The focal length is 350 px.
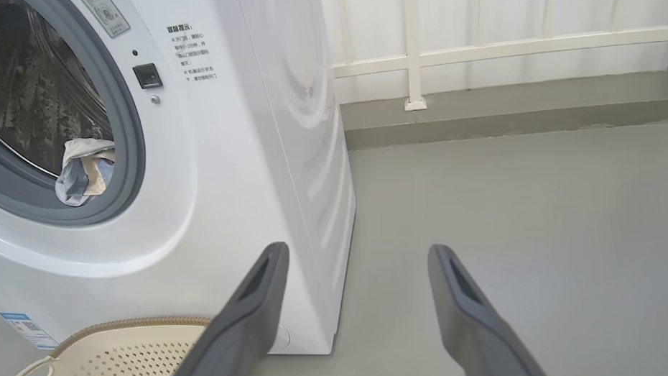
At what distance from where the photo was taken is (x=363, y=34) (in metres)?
0.92

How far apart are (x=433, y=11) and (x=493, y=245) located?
60.9 centimetres

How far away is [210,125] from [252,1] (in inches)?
4.46

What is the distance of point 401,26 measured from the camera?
89.9 centimetres

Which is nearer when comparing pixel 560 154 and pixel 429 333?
pixel 429 333

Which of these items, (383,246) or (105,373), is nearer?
(105,373)

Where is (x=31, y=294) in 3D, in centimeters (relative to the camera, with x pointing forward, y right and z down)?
(52.3, -44.8, 15.7)

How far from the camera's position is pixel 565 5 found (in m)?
0.84

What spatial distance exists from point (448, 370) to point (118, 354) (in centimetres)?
47.0

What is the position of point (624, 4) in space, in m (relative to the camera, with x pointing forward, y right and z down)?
(0.821, 0.709, -0.449)

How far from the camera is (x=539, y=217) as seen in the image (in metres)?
0.64

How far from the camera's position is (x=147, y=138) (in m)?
0.35

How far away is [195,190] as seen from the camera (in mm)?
356

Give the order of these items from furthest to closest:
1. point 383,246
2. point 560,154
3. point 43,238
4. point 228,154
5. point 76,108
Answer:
point 560,154
point 383,246
point 76,108
point 43,238
point 228,154

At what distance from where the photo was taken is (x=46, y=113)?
54.1 cm

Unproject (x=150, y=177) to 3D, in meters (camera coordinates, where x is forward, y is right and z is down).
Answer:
(0.379, -0.192, -0.010)

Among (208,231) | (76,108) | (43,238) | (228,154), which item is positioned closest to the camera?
(228,154)

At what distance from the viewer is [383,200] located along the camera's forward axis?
30.98 inches

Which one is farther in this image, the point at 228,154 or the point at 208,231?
the point at 208,231

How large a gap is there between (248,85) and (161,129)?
0.10m

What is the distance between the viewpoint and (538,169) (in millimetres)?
761

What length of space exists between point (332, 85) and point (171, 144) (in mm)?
337

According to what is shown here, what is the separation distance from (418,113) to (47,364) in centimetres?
89.6
